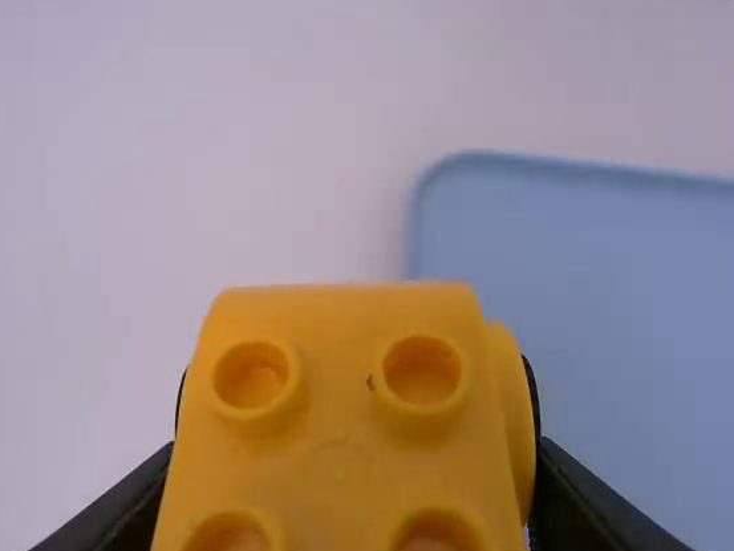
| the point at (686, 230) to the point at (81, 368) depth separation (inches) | 1.5 |
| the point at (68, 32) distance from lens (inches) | 10.6 |
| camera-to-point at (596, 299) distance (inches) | 8.9 |
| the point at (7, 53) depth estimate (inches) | 10.3 |
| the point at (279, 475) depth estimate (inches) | 2.5 |
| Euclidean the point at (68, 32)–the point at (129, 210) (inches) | 4.6 |
